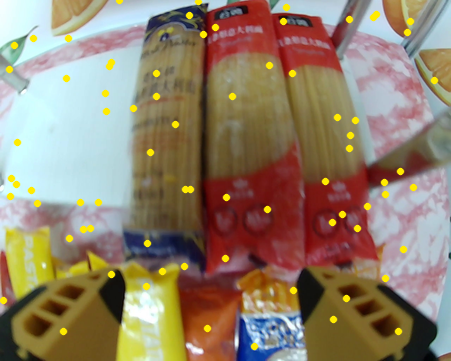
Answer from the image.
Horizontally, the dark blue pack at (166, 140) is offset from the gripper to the left.
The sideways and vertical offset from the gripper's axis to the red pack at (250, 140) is 2.7 centimetres to the right and 2.6 centimetres up.
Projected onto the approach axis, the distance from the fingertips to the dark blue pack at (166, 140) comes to 11.1 centimetres.
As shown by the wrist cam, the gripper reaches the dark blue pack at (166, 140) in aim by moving up.
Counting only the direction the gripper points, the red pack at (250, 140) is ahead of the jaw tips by 10.5 centimetres.
